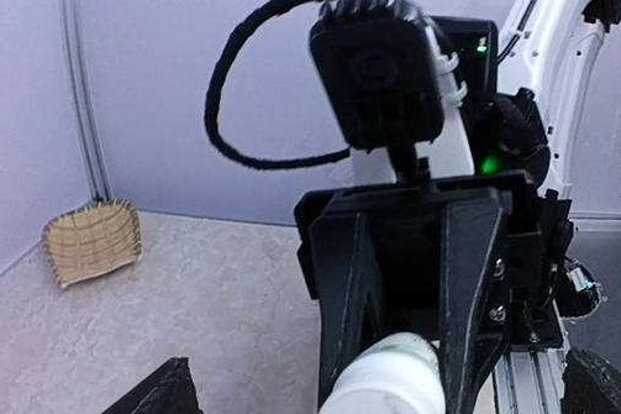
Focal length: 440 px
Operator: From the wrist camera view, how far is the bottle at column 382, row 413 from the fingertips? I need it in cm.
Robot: 1.6 centimeters.
